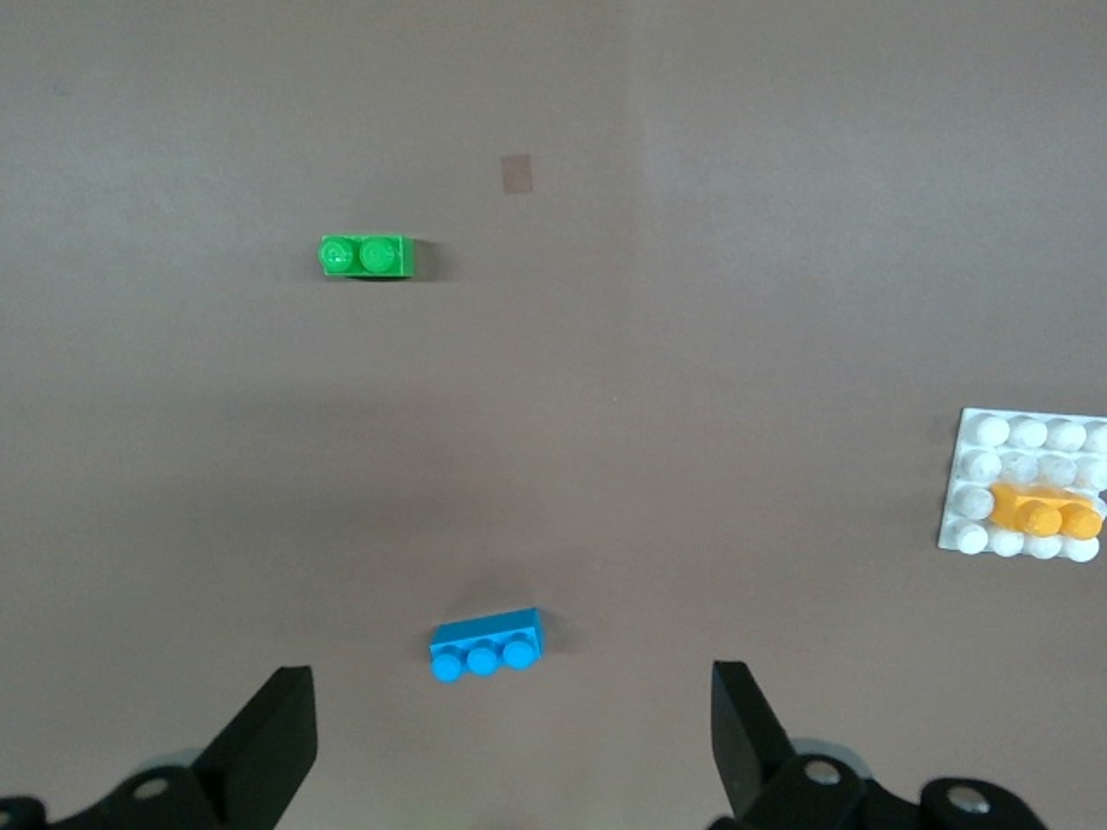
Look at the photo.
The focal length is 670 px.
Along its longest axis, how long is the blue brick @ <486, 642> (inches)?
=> 4 in
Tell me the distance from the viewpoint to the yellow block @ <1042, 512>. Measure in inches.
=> 21 in
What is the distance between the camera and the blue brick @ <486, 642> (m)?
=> 0.58 m
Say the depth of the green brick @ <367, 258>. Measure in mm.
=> 506 mm
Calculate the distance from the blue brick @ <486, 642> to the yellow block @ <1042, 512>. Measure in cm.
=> 46 cm
